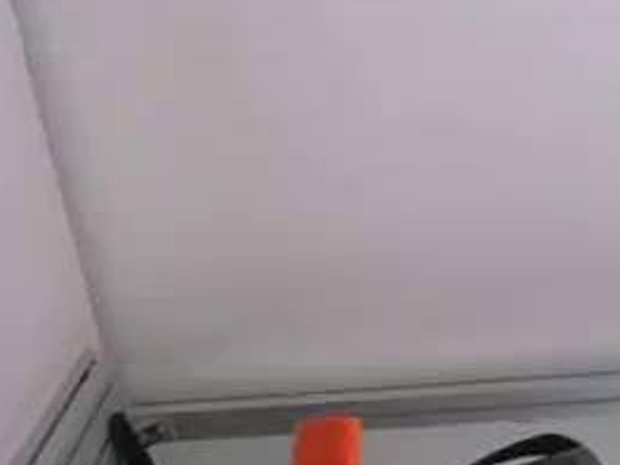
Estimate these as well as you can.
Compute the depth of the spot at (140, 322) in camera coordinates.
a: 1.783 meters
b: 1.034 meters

b

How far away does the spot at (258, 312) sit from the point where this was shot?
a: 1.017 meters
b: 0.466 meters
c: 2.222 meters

a

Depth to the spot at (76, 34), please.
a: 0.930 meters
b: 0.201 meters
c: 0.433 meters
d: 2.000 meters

a

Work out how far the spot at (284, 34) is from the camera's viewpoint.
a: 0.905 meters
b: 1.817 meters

a

